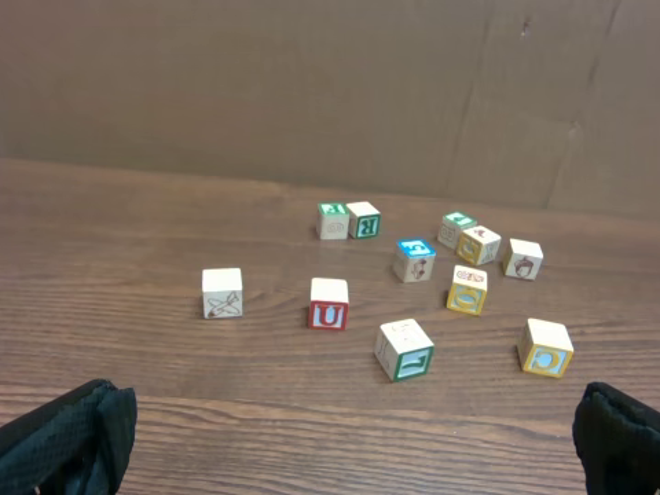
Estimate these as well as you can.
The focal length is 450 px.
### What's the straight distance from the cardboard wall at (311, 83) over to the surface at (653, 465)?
559 millimeters

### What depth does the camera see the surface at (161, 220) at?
492 millimeters

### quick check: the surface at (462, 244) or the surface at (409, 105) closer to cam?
The surface at (462, 244)

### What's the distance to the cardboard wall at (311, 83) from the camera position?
565 millimeters

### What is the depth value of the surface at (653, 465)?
65 millimeters

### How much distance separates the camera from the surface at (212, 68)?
568 millimeters

